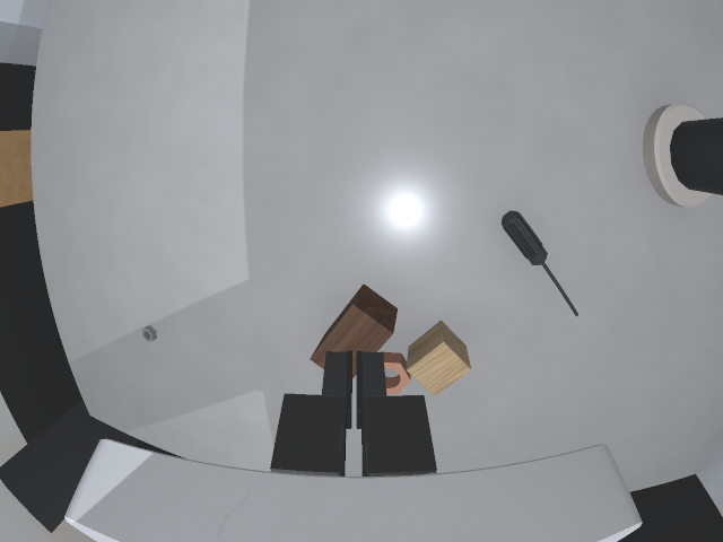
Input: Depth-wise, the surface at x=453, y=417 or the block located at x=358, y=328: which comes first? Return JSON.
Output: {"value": "block located at x=358, y=328"}
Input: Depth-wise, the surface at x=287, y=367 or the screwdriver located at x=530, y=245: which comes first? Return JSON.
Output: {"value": "screwdriver located at x=530, y=245"}
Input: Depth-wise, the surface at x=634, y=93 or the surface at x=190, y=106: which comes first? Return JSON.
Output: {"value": "surface at x=634, y=93"}
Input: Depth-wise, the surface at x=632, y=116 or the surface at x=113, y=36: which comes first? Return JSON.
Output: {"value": "surface at x=632, y=116"}
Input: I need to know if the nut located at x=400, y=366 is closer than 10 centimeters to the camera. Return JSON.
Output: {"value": false}
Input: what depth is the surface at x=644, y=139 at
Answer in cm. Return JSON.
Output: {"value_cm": 19.3}
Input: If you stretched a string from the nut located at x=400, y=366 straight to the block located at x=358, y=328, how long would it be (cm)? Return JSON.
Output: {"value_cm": 6.2}
